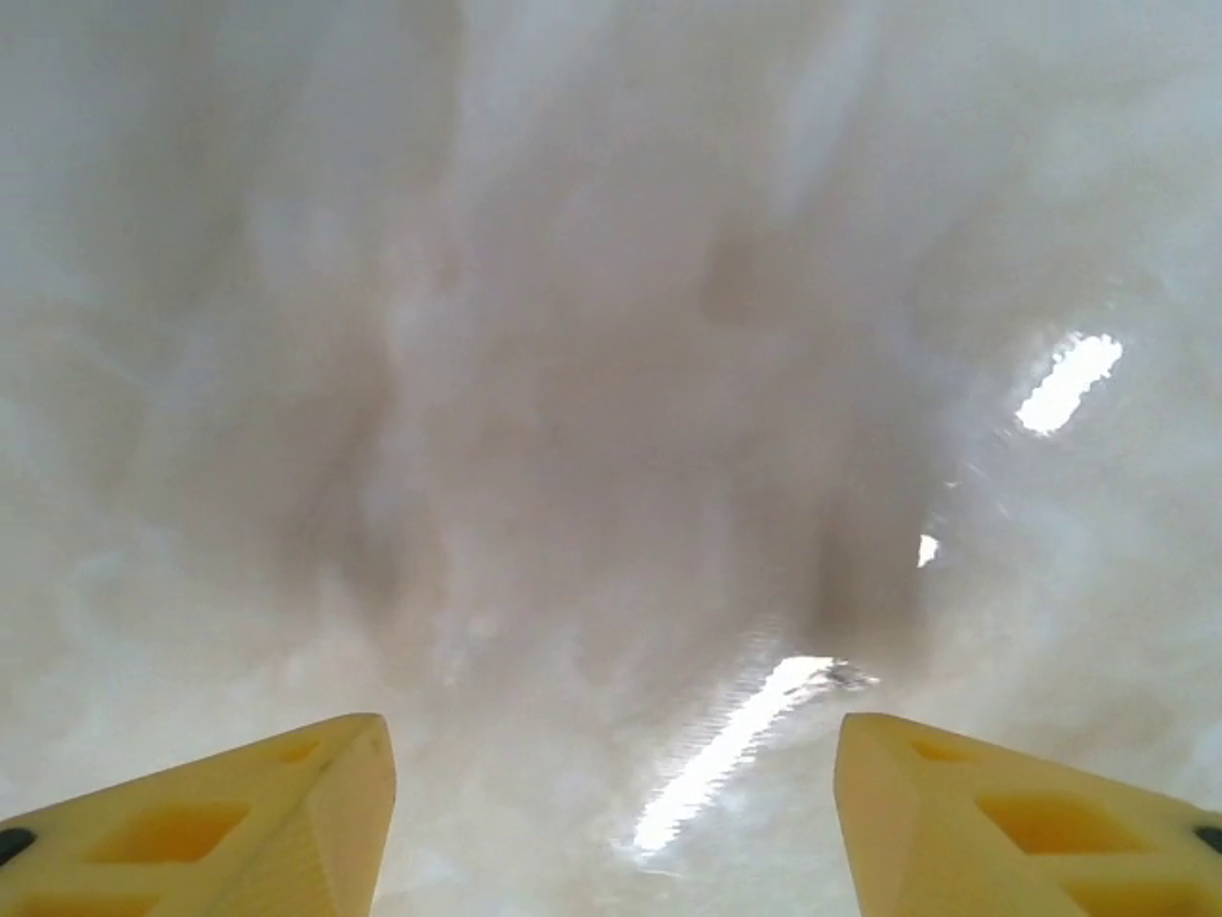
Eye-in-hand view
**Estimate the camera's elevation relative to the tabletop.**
Approx. 9 centimeters

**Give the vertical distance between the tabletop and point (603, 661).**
Approx. 0 centimeters

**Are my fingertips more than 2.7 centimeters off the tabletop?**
No

